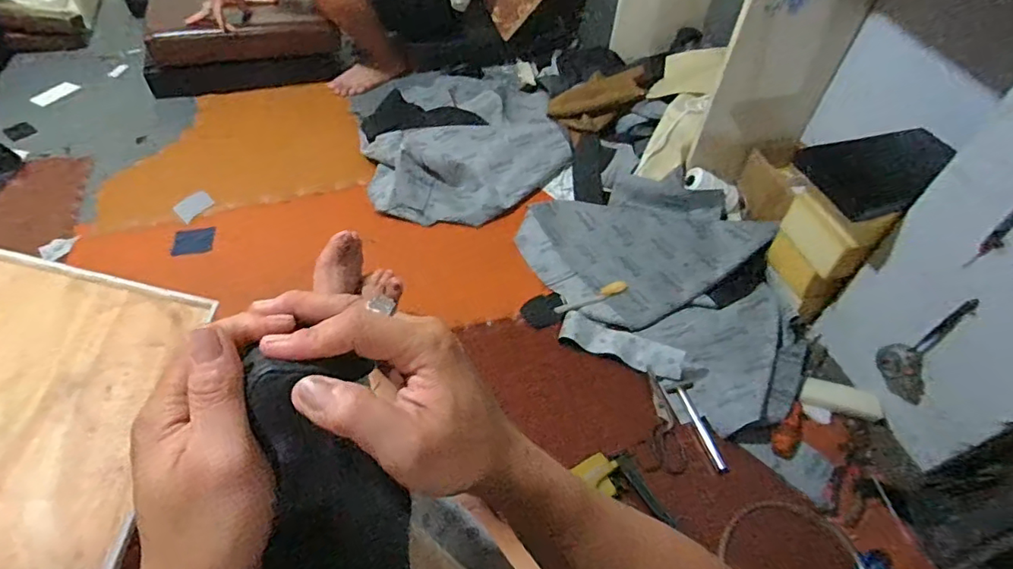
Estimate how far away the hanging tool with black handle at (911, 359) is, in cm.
90.0
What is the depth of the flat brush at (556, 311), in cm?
114.9
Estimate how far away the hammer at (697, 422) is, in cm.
99.0
